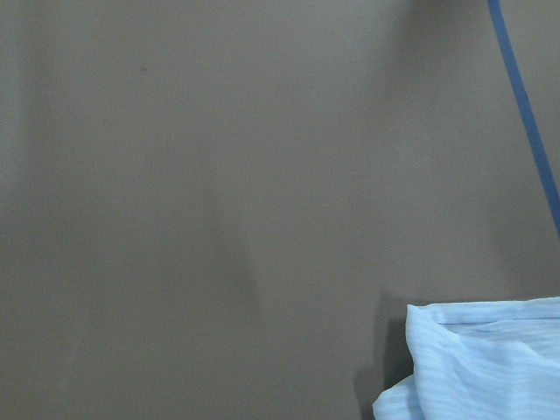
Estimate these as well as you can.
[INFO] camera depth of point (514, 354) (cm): 25
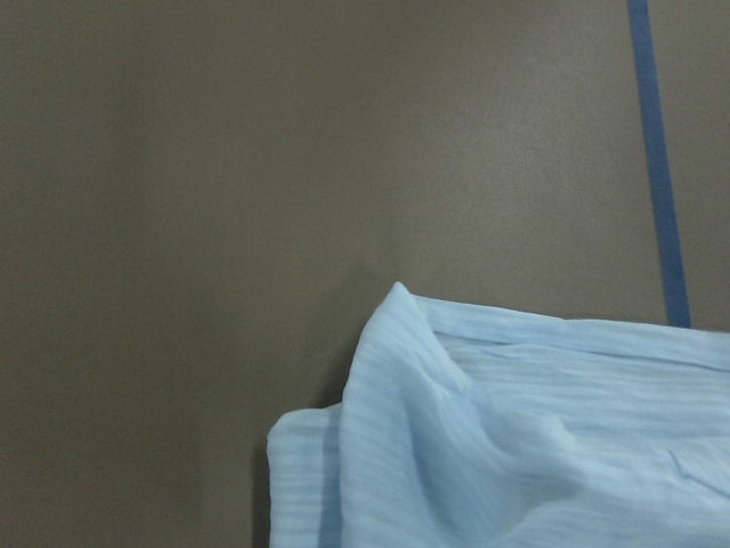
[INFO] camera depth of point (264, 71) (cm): 22
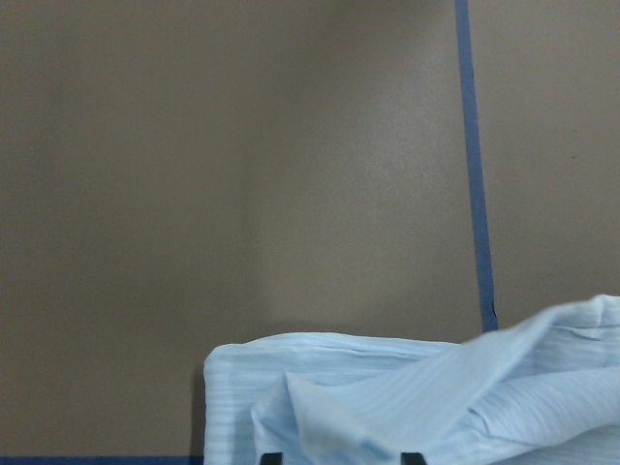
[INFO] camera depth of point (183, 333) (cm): 23
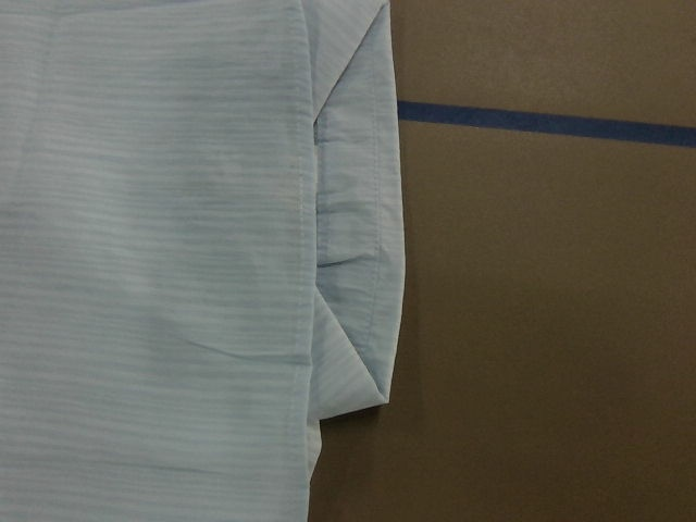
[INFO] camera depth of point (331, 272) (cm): 24
